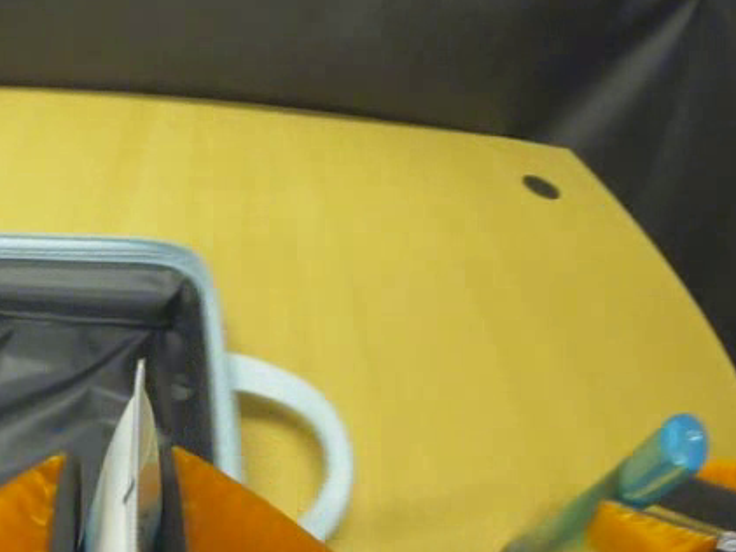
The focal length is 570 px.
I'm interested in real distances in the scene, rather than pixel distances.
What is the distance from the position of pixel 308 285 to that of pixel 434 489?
0.669 ft

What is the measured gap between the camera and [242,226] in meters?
0.476

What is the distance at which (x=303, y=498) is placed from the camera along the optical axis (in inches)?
11.61

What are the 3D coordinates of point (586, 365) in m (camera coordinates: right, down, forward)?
(0.201, 0.088, 0.465)

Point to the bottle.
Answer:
[611,489]

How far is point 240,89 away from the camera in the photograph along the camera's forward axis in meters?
0.635

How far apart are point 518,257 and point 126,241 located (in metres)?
0.385

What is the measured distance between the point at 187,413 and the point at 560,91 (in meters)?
0.701

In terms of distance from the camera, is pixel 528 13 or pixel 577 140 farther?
pixel 577 140

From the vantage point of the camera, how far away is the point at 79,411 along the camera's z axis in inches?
11.11

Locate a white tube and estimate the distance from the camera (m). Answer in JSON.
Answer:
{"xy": [116, 542], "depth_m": 0.088}

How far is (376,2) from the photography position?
0.590 meters

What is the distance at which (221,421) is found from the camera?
0.834 feet

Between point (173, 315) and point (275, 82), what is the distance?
42.4 centimetres

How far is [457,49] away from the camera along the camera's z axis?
0.657 m

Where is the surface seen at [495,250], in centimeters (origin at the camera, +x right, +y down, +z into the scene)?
(13.0, -2.5, 55.5)

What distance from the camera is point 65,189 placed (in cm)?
44.5

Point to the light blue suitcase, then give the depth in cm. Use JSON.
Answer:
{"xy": [42, 250], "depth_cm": 30.0}

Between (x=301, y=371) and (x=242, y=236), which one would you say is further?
(x=242, y=236)

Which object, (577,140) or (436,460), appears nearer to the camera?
(436,460)
